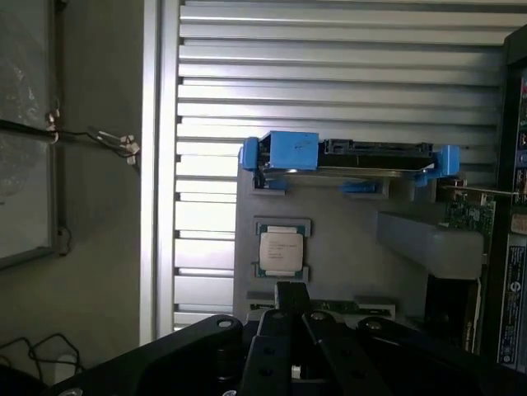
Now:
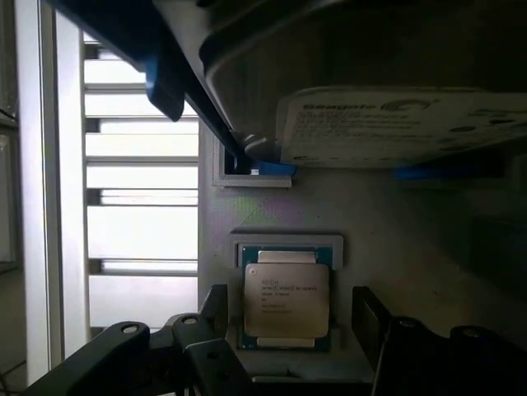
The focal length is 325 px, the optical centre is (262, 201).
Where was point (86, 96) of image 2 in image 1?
[177, 142]
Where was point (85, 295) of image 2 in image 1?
[172, 250]
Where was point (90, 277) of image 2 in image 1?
[175, 240]
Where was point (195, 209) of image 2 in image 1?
[234, 204]
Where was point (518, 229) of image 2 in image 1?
[389, 217]
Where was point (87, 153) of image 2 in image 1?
[177, 173]
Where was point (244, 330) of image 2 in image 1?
[259, 266]
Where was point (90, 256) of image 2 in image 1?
[176, 228]
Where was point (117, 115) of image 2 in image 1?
[193, 153]
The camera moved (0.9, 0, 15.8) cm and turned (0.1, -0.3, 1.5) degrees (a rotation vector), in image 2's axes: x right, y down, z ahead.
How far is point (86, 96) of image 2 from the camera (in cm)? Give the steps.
Same point in image 1: (177, 142)
Lens distortion: small
Without the rotation = (177, 142) rotated by (-0.1, 0.3, -1.5) degrees = (177, 145)
Disparity in x = 177 - 86 = 91 px
Pixels from centre = 177 - 262 = -85 px
Depth = (focal length × move right - pixels from centre × move ahead) / disparity = (325 × 0.9 - (-85) × 15.8) / 91 = (292.5 - (-1343)) / 91 = 1635.5 / 91 = 18.0 cm
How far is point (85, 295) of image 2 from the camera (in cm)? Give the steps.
Same point in image 1: (172, 250)
Lens distortion: small
Without the rotation = (172, 250) rotated by (-0.1, 0.3, -1.5) degrees = (175, 253)
Disparity in x = 175 - 85 = 90 px
Pixels from centre = 175 - 262 = -87 px
Depth = (focal length × move right - pixels from centre × move ahead) / disparity = (325 × 0.9 - (-87) × 15.8) / 90 = (292.5 - (-1374.6)) / 90 = 1667.1 / 90 = 18.5 cm
